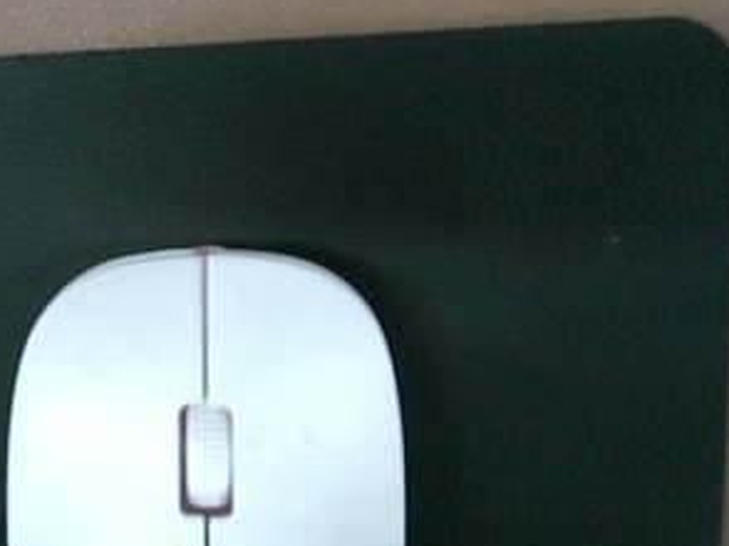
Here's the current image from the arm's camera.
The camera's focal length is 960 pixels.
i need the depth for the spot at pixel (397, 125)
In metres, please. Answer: 0.146 metres
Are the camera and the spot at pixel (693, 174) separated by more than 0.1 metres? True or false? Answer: true
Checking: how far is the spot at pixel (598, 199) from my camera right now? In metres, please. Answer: 0.150 metres
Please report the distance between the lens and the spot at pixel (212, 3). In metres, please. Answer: 0.143 metres
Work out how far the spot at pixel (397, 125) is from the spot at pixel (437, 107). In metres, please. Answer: 0.006 metres
